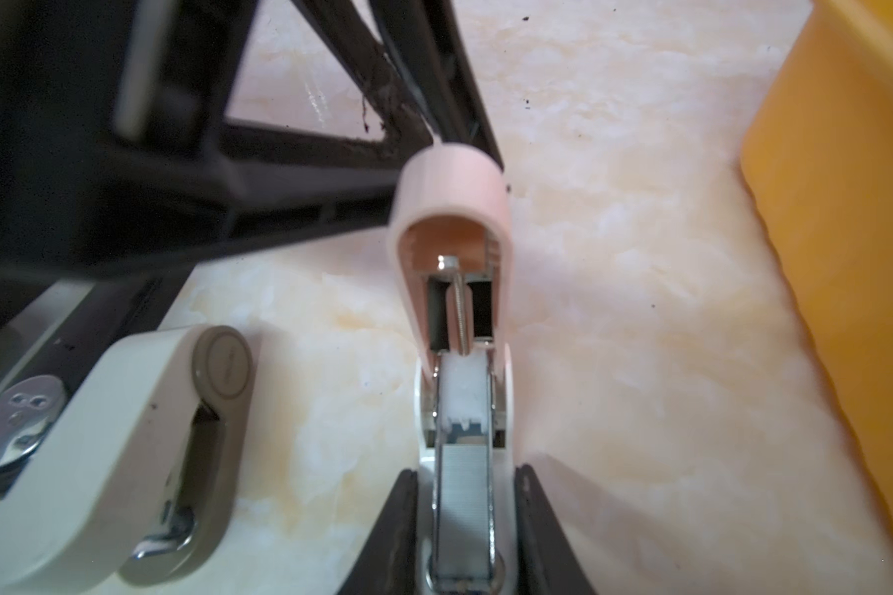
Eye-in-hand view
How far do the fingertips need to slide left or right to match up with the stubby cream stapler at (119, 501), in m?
Left by 0.075m.
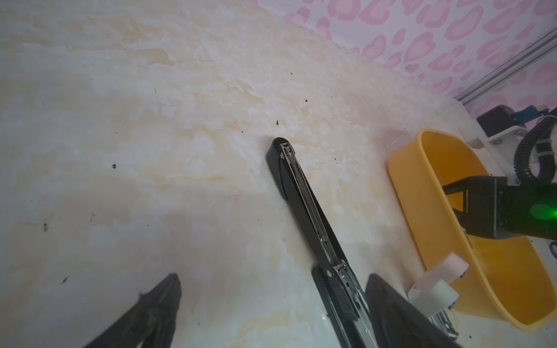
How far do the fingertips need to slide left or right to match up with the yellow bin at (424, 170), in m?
Right by 0.215m.
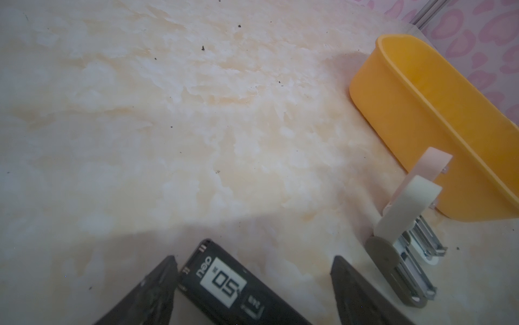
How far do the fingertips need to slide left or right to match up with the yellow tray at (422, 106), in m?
Right by 0.182m.
